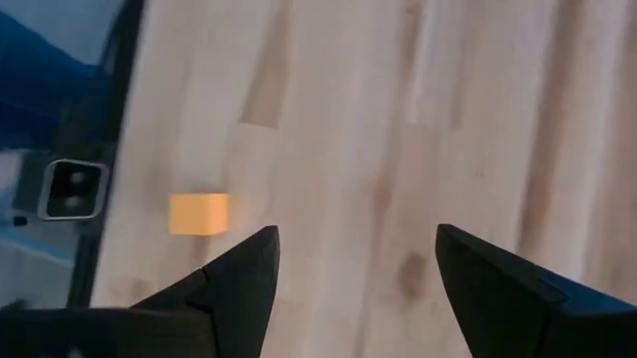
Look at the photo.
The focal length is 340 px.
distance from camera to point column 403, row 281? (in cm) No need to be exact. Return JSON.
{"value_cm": 24}
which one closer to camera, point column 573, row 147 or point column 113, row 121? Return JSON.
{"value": "point column 573, row 147"}
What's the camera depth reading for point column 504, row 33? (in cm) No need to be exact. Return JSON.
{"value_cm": 23}
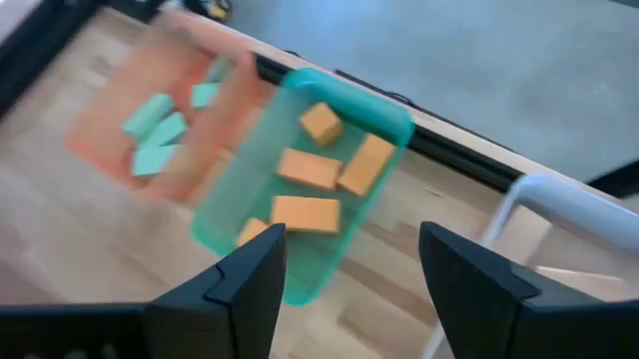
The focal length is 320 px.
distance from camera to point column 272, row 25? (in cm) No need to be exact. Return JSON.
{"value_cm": 149}
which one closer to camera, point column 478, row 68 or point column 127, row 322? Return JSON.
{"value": "point column 127, row 322"}
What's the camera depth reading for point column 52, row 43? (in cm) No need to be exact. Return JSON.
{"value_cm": 45}
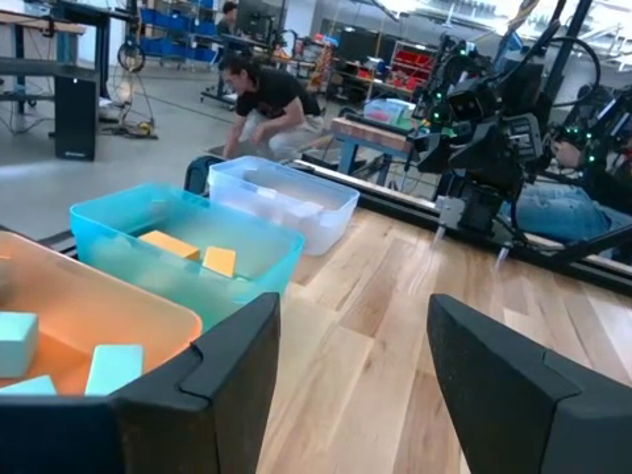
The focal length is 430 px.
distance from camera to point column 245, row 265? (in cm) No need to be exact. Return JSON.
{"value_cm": 47}
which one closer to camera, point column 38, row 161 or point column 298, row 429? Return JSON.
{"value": "point column 298, row 429"}
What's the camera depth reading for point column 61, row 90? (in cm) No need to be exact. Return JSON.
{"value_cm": 306}
